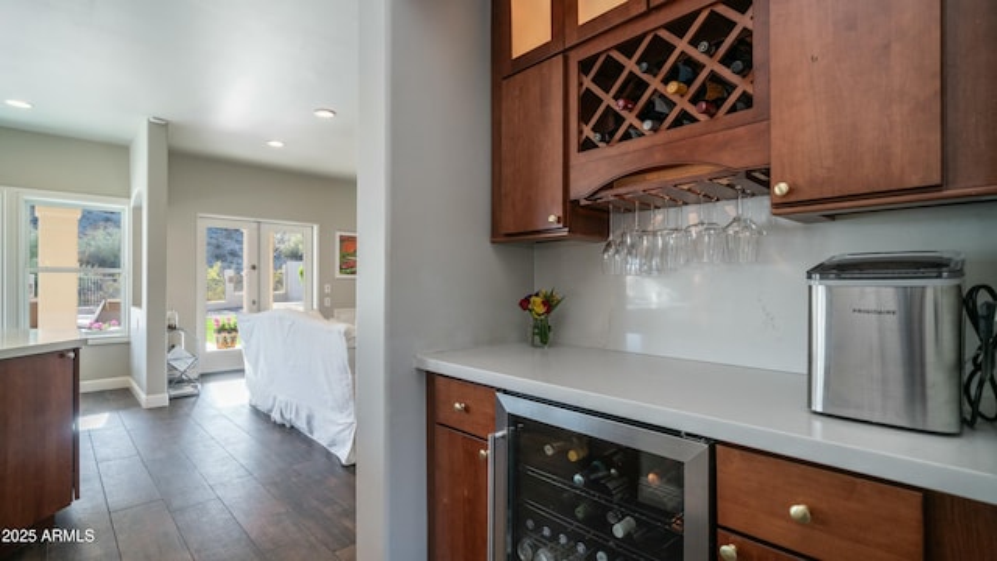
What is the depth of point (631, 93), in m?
1.544
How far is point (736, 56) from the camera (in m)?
1.309
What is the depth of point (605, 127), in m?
1.623
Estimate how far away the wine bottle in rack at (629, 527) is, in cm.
116.8
